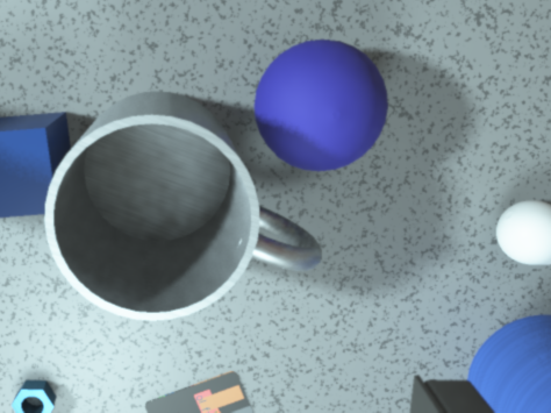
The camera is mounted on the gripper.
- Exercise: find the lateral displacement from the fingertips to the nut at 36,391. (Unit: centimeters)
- left by 8.0 centimeters
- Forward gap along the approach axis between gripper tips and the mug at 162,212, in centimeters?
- about 18.5 centimeters
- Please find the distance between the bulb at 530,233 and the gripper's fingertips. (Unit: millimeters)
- about 231 millimeters
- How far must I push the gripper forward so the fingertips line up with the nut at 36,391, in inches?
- about 7.0 inches
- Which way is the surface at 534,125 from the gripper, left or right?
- right
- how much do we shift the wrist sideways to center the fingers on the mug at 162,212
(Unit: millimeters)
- left by 13 millimeters
